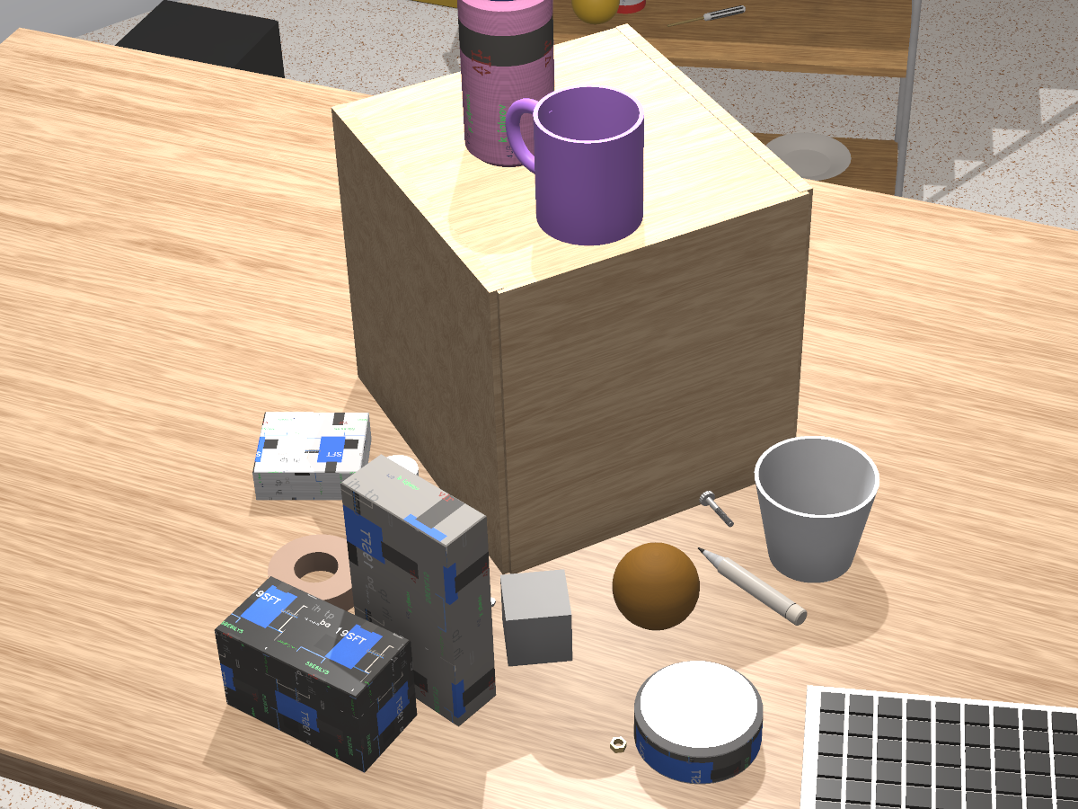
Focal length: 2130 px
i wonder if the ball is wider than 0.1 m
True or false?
False.

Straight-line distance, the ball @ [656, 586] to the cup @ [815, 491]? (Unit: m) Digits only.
0.17

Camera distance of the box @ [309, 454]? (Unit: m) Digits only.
1.62

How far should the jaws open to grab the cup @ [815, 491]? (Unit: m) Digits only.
0.08

